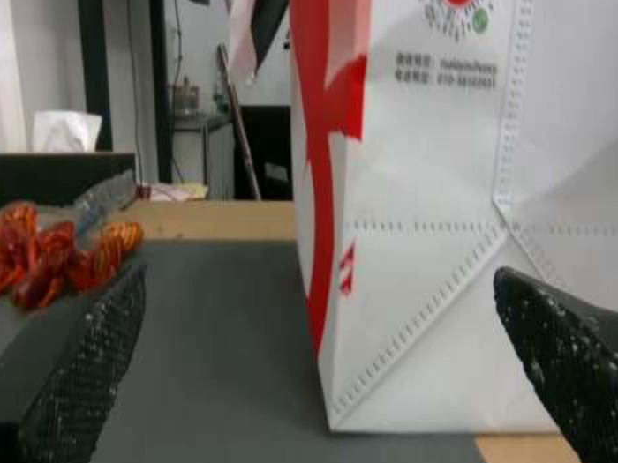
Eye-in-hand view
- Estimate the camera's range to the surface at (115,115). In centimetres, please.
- Around 115.5 centimetres.
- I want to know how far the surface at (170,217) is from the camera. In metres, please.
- Around 0.735 metres.
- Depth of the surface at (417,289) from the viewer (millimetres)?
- Around 247 millimetres.
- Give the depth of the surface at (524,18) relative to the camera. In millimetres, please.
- Around 230 millimetres.
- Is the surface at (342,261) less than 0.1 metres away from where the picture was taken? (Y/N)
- N.
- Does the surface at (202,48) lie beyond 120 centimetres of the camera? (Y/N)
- Y.
